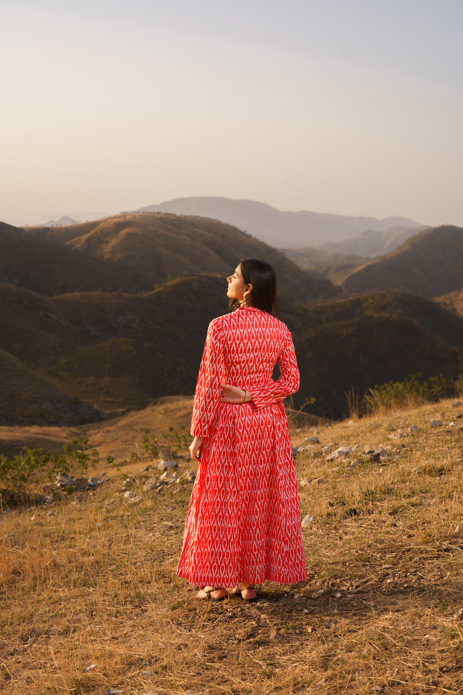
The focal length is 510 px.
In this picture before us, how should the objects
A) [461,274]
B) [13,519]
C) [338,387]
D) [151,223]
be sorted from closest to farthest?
[13,519] < [338,387] < [151,223] < [461,274]

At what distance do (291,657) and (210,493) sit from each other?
0.90 meters

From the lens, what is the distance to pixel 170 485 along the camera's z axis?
19.7 feet

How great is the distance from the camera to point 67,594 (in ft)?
11.6

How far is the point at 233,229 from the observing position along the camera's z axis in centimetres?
7281

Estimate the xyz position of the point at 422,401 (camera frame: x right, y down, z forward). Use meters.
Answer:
(4.21, 1.18, 11.33)

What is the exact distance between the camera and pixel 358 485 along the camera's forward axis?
464cm

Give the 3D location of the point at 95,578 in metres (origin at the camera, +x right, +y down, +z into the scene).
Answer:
(-1.01, 1.70, 3.78)

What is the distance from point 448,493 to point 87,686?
3.00 m

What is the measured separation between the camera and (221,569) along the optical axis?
2.81 meters

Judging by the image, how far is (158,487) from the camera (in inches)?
236

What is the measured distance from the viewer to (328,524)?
4.08 metres

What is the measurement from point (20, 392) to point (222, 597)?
659 inches

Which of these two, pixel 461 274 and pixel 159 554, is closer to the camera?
pixel 159 554

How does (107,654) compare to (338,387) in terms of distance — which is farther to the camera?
(338,387)

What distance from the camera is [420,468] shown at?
484 centimetres

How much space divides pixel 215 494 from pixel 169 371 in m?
21.9

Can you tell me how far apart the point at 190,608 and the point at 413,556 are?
4.65ft

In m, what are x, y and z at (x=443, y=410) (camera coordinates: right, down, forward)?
(3.27, 0.97, 7.92)

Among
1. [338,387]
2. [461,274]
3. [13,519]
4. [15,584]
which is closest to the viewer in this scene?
[15,584]

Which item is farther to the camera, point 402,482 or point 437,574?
point 402,482

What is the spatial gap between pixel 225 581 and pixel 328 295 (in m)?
58.1

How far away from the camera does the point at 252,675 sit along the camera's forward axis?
2.21 m
